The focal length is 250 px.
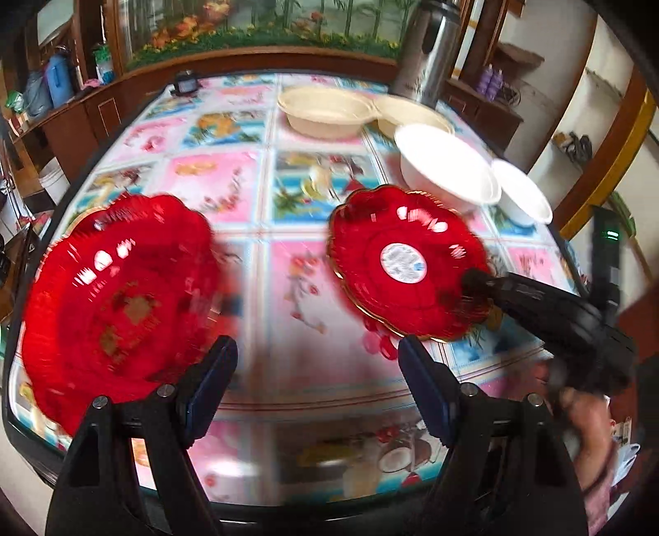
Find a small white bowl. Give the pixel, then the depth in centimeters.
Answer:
(523, 198), 31.1 centimeters

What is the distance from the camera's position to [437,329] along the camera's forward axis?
0.185 meters

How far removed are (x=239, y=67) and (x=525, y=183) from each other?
1268 millimetres

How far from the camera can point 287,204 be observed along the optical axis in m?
0.253

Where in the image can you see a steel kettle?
(428,49)

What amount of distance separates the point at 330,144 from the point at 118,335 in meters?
0.336

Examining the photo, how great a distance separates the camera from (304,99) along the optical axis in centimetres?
35.0

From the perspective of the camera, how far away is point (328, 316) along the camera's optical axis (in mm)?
193

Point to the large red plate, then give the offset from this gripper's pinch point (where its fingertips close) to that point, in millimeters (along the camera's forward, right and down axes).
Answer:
(120, 297), offset (44, -174, -11)

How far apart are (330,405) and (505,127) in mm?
1831

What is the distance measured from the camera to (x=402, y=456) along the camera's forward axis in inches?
5.28

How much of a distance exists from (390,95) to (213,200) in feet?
1.677

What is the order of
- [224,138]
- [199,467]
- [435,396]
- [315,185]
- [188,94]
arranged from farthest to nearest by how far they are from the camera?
1. [188,94]
2. [224,138]
3. [315,185]
4. [199,467]
5. [435,396]

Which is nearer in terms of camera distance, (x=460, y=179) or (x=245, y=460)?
(x=245, y=460)

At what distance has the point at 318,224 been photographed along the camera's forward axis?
0.796 feet

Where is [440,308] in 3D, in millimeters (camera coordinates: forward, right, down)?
(200, 107, 33)

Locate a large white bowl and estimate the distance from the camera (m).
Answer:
(445,169), 0.303 m

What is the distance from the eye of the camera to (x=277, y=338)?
0.179 m

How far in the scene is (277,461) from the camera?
0.421ft

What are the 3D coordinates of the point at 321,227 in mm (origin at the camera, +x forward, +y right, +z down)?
(240, 5, -40)

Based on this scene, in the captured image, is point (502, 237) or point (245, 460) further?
point (502, 237)

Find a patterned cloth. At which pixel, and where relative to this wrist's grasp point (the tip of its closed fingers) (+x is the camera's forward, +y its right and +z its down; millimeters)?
(312,288), offset (74, -3, -20)
